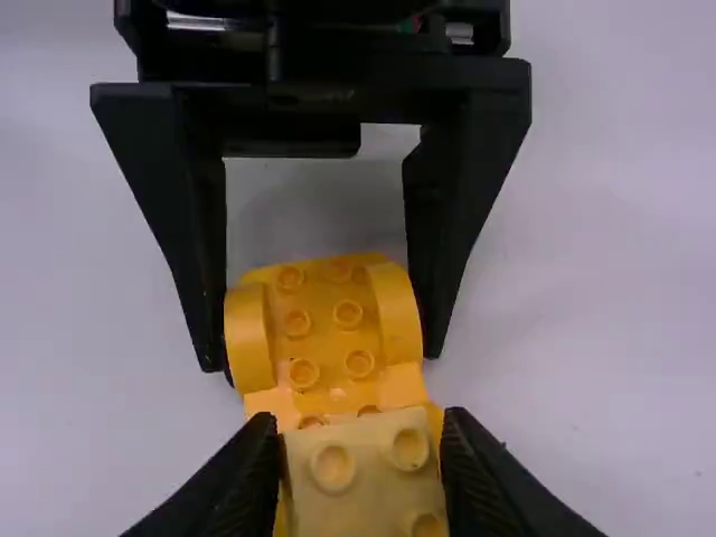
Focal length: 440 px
1. How far does the spot at (393, 393) lie from the point of view of this shot? Reply in plain English.
The spot at (393, 393) appears at a camera distance of 12.4 cm.
2. How far does the spot at (156, 444) lie from the point of view of this shot? Reply in plain English.
The spot at (156, 444) appears at a camera distance of 13.8 cm.
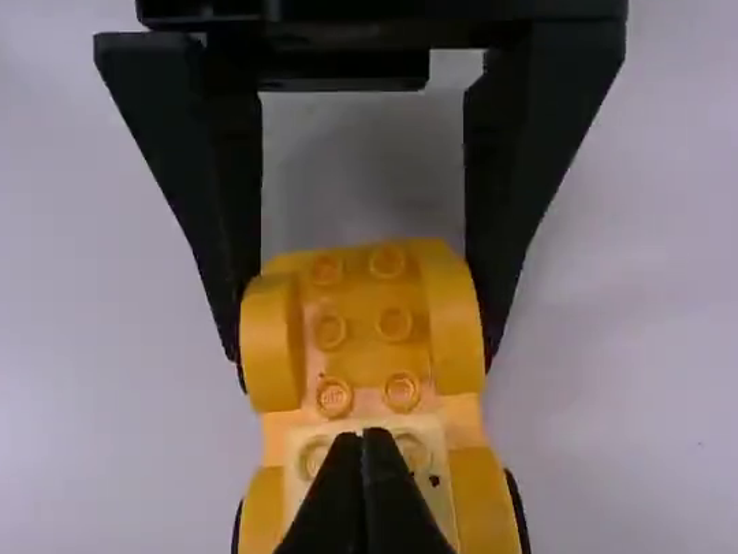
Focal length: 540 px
3. How far does the spot at (664, 234) lie from the point of view of this shot? Reply in plain English.
The spot at (664, 234) appears at a camera distance of 15.4 cm.
4. How far does the spot at (552, 73) lie from the point of view of this shot? Reply in plain English.
The spot at (552, 73) appears at a camera distance of 9.8 cm.
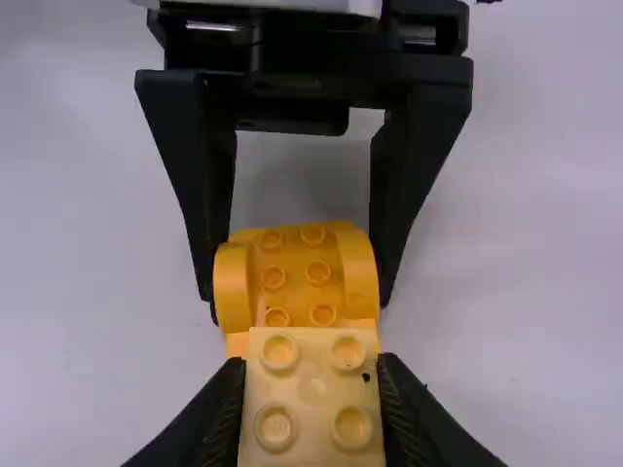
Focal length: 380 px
5. How far does the spot at (552, 245) lie from the point of view of this shot? Reply in plain English.
The spot at (552, 245) appears at a camera distance of 17.0 cm.
6. How far does the spot at (574, 382) lie from the point of view of this shot? Reply in plain English.
The spot at (574, 382) appears at a camera distance of 13.8 cm.
